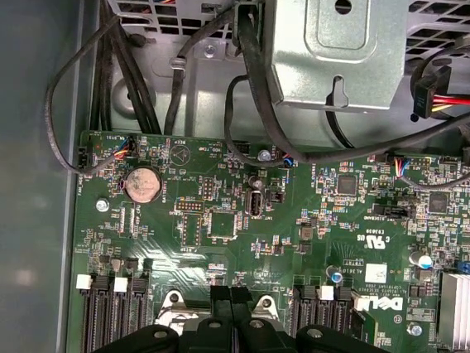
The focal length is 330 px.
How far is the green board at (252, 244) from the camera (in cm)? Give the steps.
Actual size ≈ 23.9 cm
Edge pixels: (74, 244), (464, 244)
Apparent size = 464 − 74 = 390 px
Distance = focal length × actual size ÷ apparent size = 330 × 23.9 ÷ 390 = 20.2 cm
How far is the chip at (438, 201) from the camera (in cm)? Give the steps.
Actual size ≈ 1.3 cm
Edge pixels: (438, 192), (438, 213)
Apparent size = 213 − 192 = 21 px
Distance = focal length × actual size ÷ apparent size = 330 × 1.3 ÷ 21 = 20.4 cm
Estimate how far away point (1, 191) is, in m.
0.126
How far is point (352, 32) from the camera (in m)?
0.116
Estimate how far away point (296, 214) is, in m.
0.198
